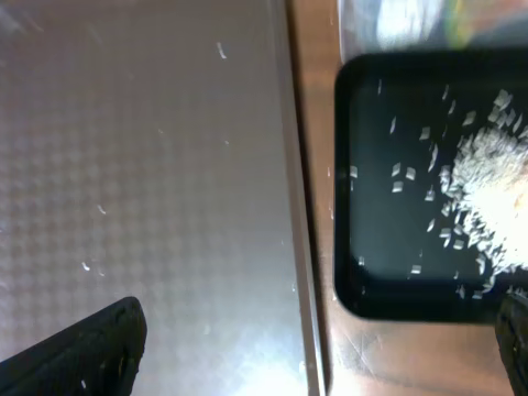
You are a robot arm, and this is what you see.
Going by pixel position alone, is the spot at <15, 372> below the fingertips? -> yes
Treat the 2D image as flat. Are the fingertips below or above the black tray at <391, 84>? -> below
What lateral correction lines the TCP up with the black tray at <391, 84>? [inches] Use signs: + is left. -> -2.4
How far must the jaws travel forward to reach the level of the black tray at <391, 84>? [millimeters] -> 222
